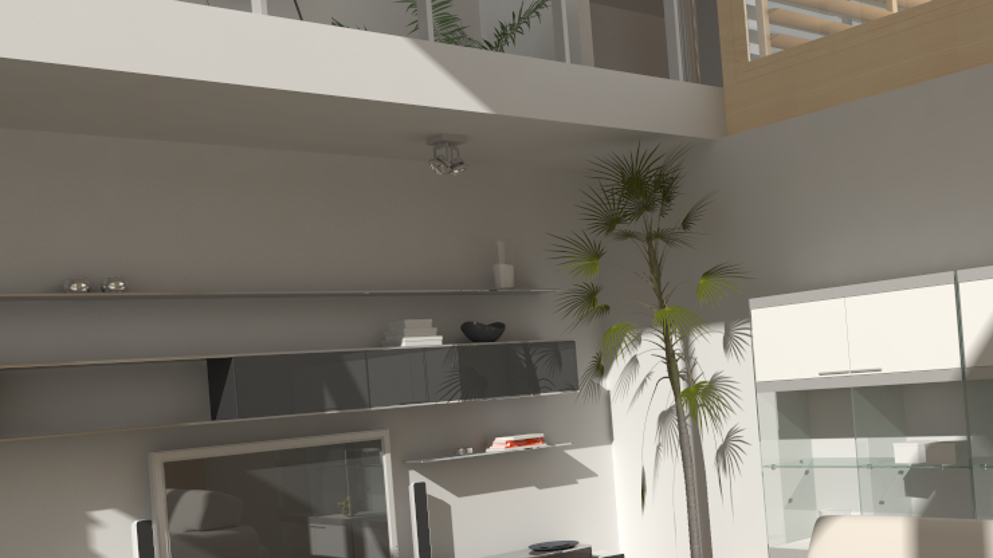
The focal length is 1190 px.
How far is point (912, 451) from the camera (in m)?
5.488
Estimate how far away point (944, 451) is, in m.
5.308
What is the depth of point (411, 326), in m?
6.311
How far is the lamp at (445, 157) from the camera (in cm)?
604.8
